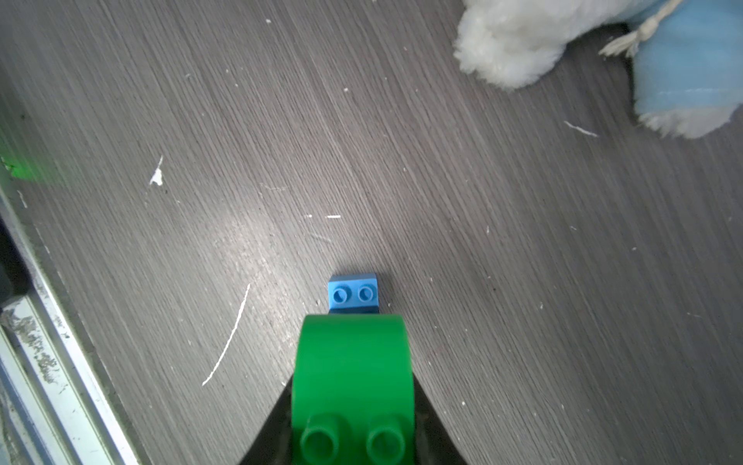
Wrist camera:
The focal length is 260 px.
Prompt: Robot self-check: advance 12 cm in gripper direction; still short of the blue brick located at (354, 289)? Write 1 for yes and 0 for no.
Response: 0

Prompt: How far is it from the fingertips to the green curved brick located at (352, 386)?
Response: Close to 3.0 cm.

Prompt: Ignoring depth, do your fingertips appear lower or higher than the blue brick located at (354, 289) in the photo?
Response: The fingertips are lower in the photo.

